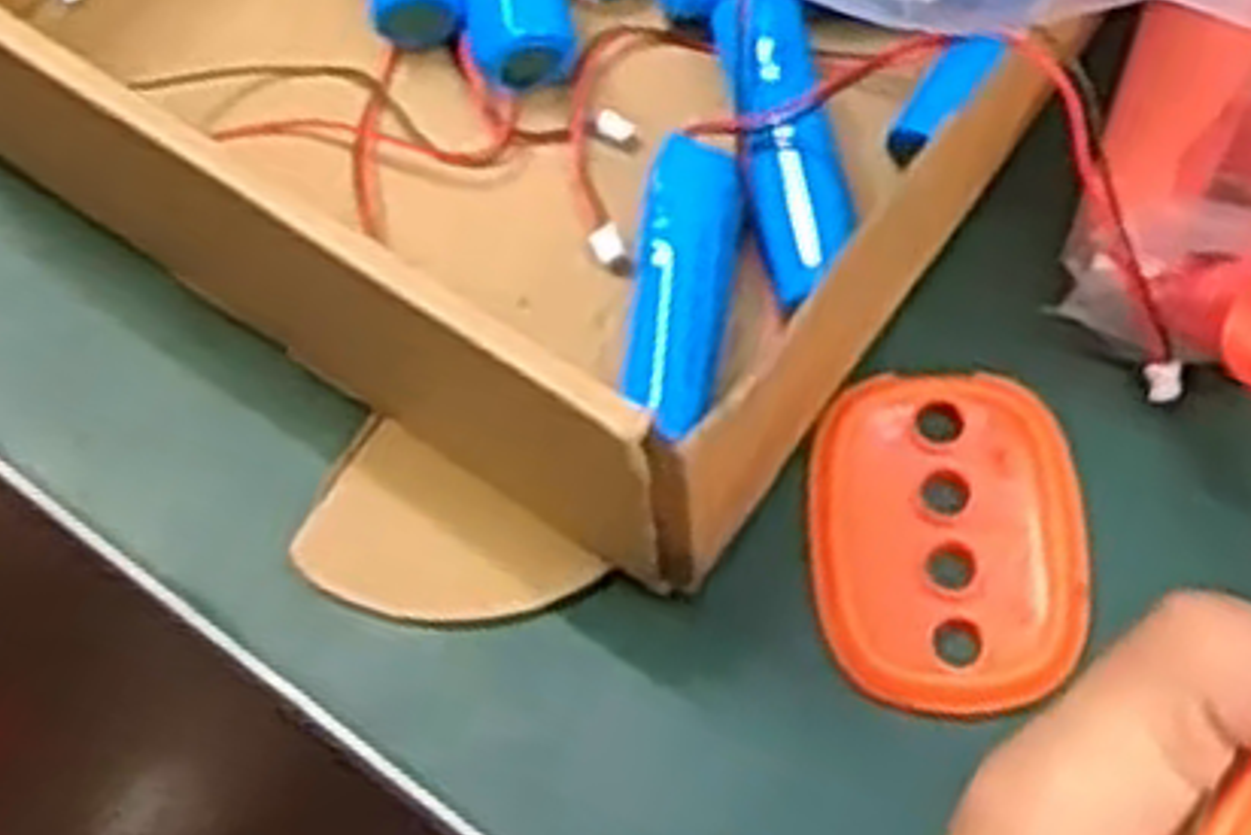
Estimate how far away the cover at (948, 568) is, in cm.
36.2
